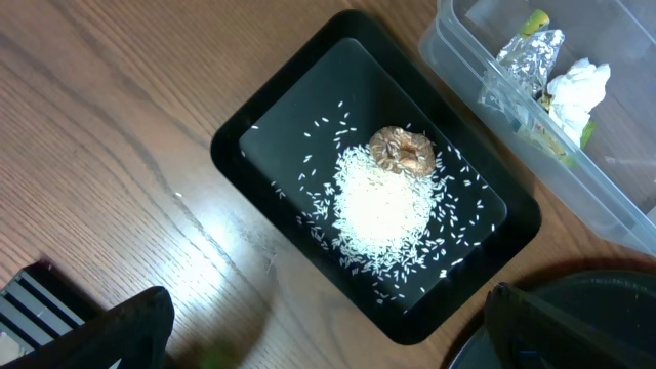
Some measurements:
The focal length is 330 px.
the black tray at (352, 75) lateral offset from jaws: Right by 0.021m
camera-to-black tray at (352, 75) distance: 0.322m
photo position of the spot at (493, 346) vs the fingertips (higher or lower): Lower
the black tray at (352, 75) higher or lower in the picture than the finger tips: Higher
